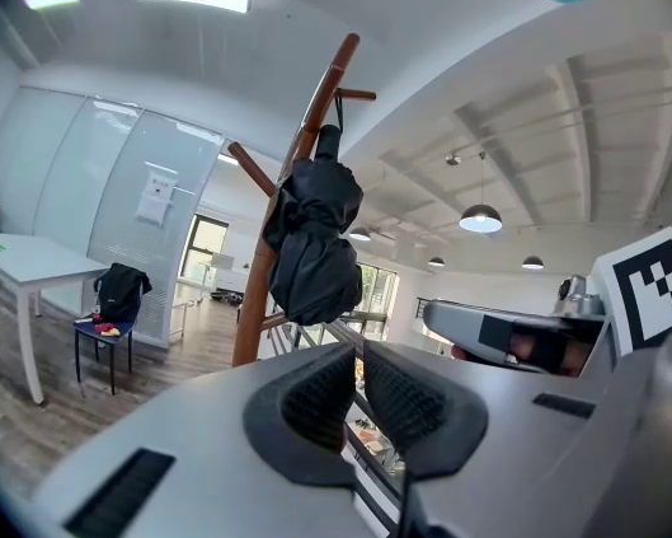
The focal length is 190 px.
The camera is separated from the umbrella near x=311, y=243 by 0.2m.
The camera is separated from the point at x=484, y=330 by 0.1m.
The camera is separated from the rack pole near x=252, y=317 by 0.2m.
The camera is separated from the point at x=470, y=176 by 2.9m.
